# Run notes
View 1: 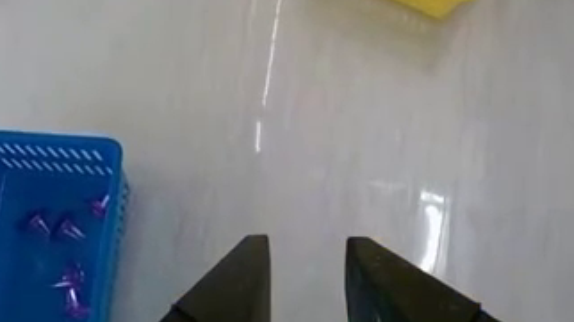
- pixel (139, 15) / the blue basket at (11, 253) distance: 7 in
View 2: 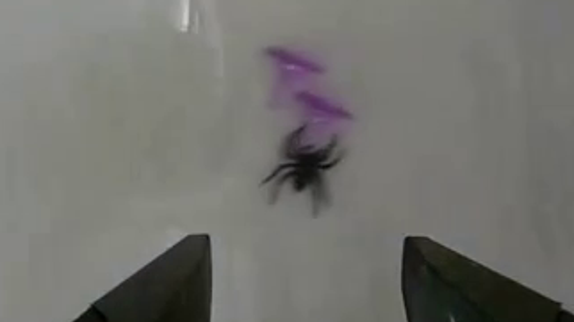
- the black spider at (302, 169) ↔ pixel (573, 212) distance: 5 in
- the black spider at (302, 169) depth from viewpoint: 9 in
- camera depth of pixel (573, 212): 10 in
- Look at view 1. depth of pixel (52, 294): 14 in
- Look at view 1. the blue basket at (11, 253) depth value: 14 in
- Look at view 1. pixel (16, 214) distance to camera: 14 in
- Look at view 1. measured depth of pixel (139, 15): 16 in
